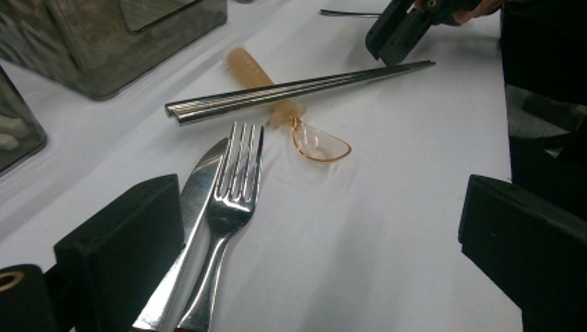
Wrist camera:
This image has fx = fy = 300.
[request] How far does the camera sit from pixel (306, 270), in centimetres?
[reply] 13.9 centimetres
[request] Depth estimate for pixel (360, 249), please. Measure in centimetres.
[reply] 14.9 centimetres
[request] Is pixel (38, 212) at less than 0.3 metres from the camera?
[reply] yep
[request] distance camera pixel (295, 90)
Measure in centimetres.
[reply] 20.3 centimetres
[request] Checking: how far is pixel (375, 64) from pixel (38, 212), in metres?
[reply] 0.257 metres
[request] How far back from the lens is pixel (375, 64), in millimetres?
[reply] 265 millimetres
